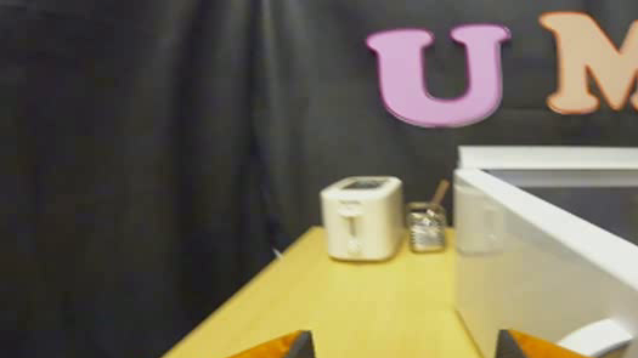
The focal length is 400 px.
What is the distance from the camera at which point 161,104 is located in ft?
2.333

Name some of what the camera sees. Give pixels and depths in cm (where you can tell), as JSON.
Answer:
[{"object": "toaster", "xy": [361, 219], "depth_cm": 65.7}, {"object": "wooden table", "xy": [382, 354], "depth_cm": 40.5}, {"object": "microwave door", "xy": [564, 282]}]

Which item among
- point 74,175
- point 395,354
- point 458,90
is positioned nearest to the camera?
point 395,354

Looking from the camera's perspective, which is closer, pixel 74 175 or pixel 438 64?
pixel 74 175

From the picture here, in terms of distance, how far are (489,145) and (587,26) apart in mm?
398

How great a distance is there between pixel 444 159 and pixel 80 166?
2.412 feet

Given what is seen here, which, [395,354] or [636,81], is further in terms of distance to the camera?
[636,81]

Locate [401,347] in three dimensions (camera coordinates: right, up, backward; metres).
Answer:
(0.090, -0.228, -0.413)

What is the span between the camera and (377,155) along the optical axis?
2.854ft

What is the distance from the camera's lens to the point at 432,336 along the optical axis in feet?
1.397

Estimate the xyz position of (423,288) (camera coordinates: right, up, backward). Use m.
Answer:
(0.159, -0.196, -0.570)

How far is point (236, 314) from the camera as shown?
0.541 metres

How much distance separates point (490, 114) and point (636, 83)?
373mm

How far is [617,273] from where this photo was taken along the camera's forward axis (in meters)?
0.138

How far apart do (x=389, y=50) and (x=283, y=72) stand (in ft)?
0.827

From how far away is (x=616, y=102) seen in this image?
662mm

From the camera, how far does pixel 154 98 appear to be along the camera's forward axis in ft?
2.290

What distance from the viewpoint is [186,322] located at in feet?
2.468
